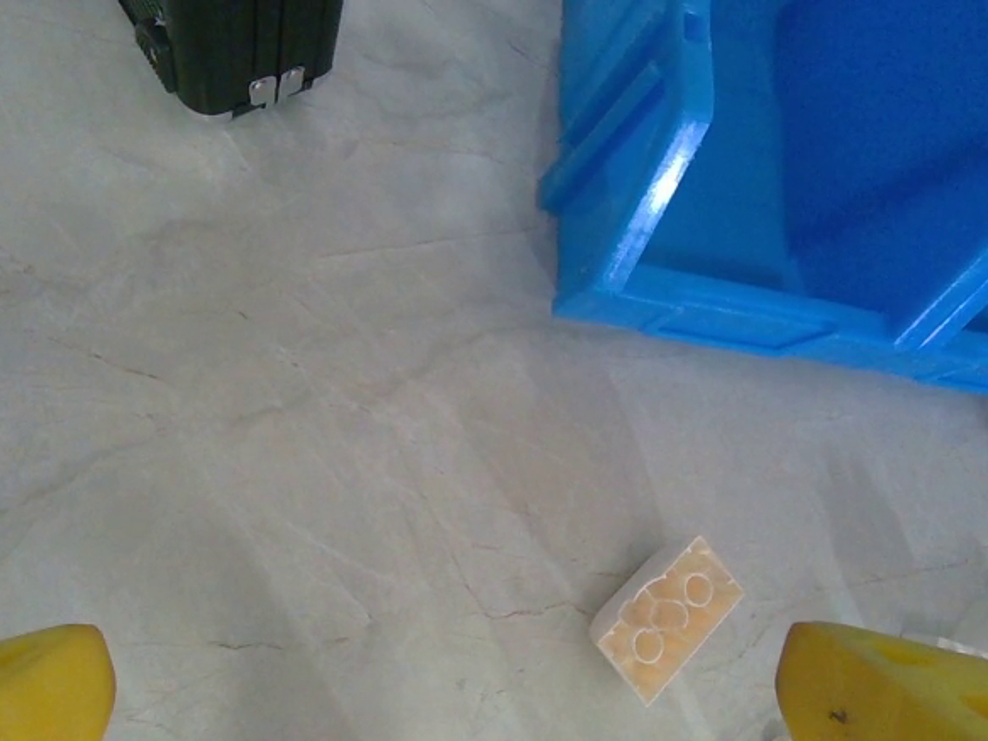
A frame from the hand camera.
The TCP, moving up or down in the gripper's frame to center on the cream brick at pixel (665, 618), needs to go 11.7 cm down.
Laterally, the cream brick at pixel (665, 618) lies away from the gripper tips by 9.0 cm right.
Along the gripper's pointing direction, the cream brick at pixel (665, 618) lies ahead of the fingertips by 13.1 cm.
